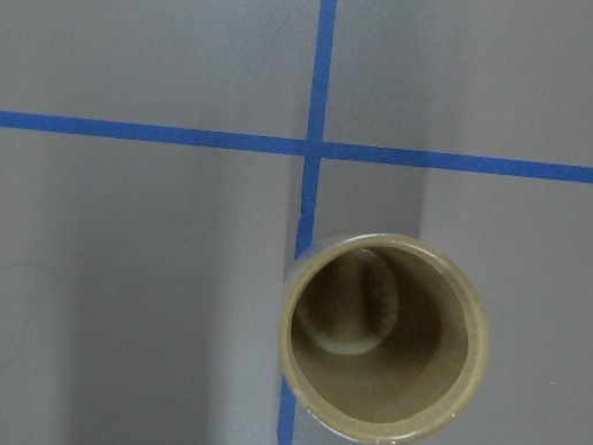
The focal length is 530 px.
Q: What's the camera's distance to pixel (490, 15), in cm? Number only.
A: 33.6
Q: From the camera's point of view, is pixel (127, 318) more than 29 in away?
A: Nope
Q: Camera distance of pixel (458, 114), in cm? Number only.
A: 33.5
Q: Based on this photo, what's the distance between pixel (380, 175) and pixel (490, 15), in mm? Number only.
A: 121
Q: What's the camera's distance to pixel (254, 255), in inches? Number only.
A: 13.1
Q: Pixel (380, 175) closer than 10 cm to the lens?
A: Nope
